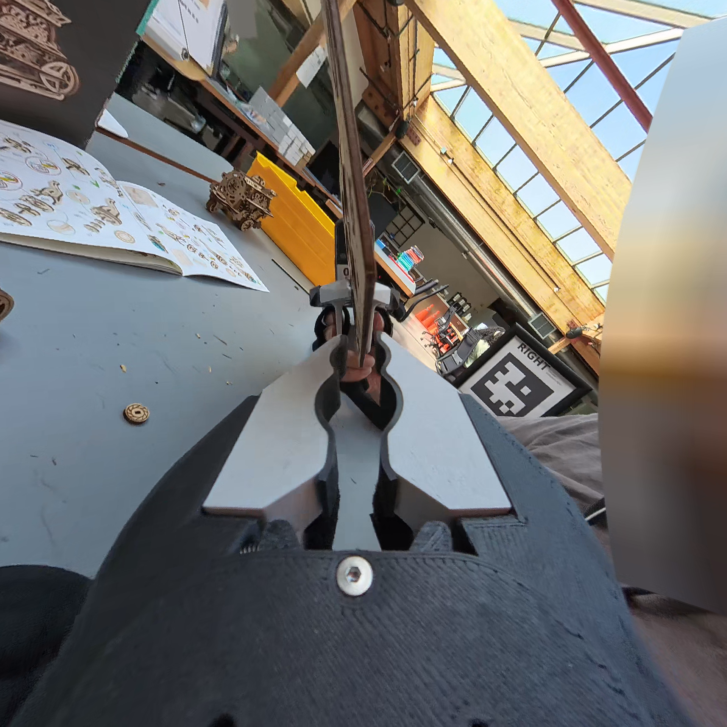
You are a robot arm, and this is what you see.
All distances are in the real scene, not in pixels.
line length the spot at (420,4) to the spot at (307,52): 139.9 centimeters.
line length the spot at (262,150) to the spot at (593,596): 347.3 centimeters.
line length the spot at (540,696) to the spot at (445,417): 5.5 centimeters.
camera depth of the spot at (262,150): 275.3 centimeters.
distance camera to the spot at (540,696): 3.9 centimeters.
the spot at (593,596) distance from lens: 5.1 centimeters.
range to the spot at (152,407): 19.8 centimeters.
